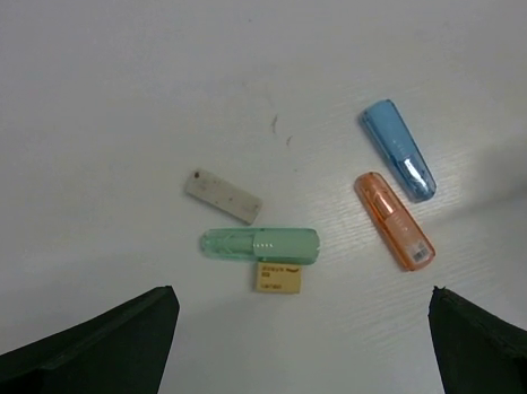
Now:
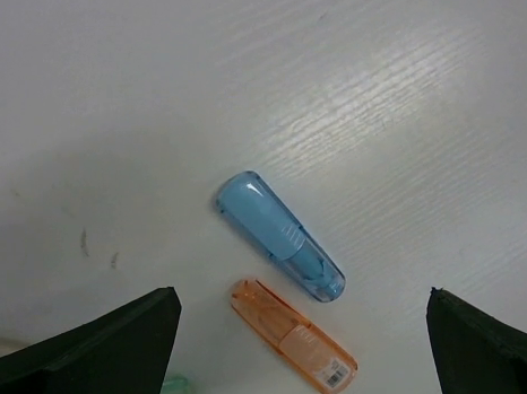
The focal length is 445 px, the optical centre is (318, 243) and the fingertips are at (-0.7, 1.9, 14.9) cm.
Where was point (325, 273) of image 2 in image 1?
[424, 179]
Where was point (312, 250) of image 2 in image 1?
[418, 160]
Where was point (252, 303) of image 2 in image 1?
[372, 188]
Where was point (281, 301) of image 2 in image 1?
[391, 191]
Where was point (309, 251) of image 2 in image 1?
[416, 160]
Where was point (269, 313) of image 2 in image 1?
[382, 197]
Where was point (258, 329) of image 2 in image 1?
[373, 206]
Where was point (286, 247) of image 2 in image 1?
[403, 152]
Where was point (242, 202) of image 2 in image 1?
[380, 118]
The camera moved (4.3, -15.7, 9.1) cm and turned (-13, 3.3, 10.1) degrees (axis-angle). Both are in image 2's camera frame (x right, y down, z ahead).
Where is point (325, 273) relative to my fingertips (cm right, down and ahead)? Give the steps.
In image 1: (424, 179)
Lens distortion: small
With the camera's turn undone = (424, 179) rotated by (13, -3.3, -10.1) degrees = (381, 56)
Shift in y = 56 − 273 = -217 px
Pixels from centre = 56 − 243 = -187 px
Depth = (focal length × move down − pixels from centre × move ahead) / shift = (445 × (-15.7) − (-187) × 9.1) / (-217) = (-6986.5 − (-1701.7)) / (-217) = -5284.8 / (-217) = 24.4 cm
Right of the camera = (x − centre x) × depth / focal length = (325 − 318) × 24.4 / 445 = 0.4 cm
Down from the camera = (y − centre y) × depth / focal length = (273 − 243) × 24.4 / 445 = 1.6 cm
From the fingertips = (right, down, depth) − fingertips = (0.4, 1.6, 24.4) − (-0.7, 1.9, 14.9) = (1.1, -0.3, 9.5) cm
Would the fingertips close on that exact spot? no
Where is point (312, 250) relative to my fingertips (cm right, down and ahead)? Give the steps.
In image 1: (418, 160)
Lens distortion: small
With the camera's turn undone = (418, 160) rotated by (13, -3.3, -10.1) degrees = (372, 35)
Shift in y = 35 − 250 = -215 px
Pixels from centre = 35 − 243 = -208 px
Depth = (focal length × move down − pixels from centre × move ahead) / shift = (445 × (-15.7) − (-208) × 9.1) / (-215) = (-6986.5 − (-1892.8)) / (-215) = -5093.7 / (-215) = 23.7 cm
Right of the camera = (x − centre x) × depth / focal length = (312 − 318) × 23.7 / 445 = -0.3 cm
Down from the camera = (y − centre y) × depth / focal length = (250 − 243) × 23.7 / 445 = 0.4 cm
From the fingertips = (right, down, depth) − fingertips = (-0.3, 0.4, 23.7) − (-0.7, 1.9, 14.9) = (0.4, -1.5, 8.8) cm
Would the fingertips close on that exact spot? no
